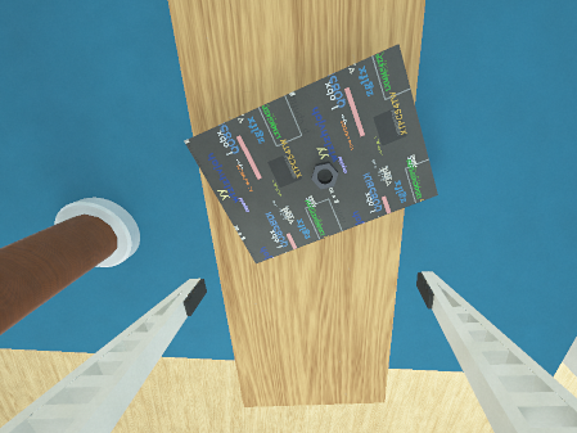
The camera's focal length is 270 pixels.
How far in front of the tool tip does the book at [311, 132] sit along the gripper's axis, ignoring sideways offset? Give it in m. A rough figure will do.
Approx. 0.20 meters.
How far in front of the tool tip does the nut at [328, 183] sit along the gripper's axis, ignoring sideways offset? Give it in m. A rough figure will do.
Approx. 0.19 meters.
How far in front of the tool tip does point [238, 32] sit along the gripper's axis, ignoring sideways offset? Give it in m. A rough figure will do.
Approx. 0.23 meters.
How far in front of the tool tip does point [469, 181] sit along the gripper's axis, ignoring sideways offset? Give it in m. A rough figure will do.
Approx. 0.24 meters.
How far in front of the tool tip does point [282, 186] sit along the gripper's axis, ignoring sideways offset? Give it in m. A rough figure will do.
Approx. 0.20 meters.
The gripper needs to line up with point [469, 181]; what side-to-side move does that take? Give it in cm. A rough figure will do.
19 centimeters right, roughly.
